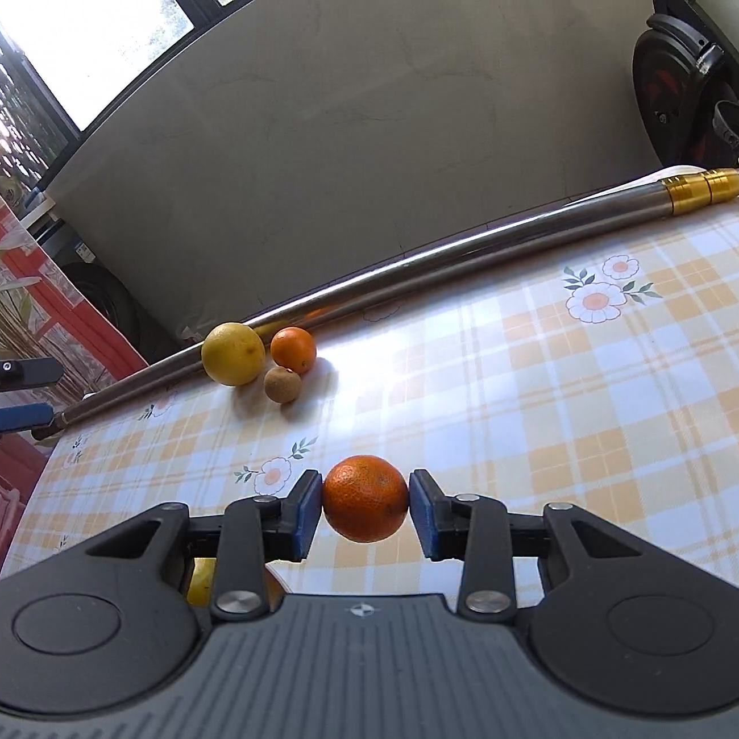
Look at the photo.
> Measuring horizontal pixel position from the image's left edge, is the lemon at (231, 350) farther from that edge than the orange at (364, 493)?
no
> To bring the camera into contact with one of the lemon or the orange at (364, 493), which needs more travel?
the lemon
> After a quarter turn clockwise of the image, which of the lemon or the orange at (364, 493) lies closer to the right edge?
the lemon
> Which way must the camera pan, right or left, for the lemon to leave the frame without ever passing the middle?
right
